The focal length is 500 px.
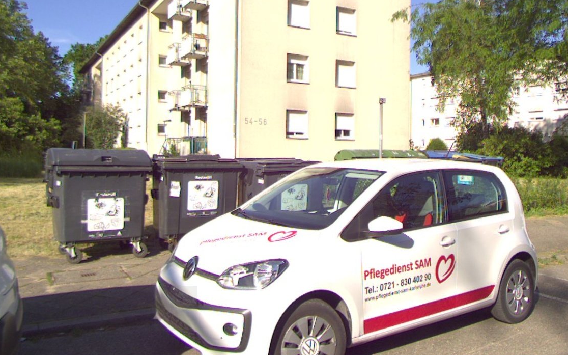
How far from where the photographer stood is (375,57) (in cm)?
2791

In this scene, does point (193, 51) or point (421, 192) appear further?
point (193, 51)

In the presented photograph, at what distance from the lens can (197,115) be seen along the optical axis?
29.4 metres

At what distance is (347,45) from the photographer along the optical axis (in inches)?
1063

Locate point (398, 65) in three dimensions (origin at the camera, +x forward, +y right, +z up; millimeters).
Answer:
(28810, 6702, 6262)

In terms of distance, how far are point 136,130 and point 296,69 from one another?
74.4ft

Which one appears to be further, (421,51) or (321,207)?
(421,51)

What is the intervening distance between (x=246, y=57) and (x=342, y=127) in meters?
6.86

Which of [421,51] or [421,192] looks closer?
[421,192]

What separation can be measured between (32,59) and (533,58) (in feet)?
183

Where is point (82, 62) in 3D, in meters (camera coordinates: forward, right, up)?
(72.14, -28.92, 15.91)

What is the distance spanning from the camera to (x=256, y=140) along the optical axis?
2468cm

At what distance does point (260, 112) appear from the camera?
973 inches

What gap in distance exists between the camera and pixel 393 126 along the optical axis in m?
28.8

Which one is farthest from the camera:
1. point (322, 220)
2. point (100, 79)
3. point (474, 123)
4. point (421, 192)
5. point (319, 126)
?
point (100, 79)

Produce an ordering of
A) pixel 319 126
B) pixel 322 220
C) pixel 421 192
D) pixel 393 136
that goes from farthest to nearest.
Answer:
1. pixel 393 136
2. pixel 319 126
3. pixel 421 192
4. pixel 322 220

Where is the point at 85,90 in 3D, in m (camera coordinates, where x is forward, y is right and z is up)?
(72.77, -28.67, 12.10)

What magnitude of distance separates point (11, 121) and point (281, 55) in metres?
18.5

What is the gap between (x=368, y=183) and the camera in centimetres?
378

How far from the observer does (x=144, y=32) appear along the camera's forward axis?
132 feet

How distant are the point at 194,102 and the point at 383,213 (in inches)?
1032

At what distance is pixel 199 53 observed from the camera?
2866cm

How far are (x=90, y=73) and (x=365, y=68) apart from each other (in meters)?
52.2
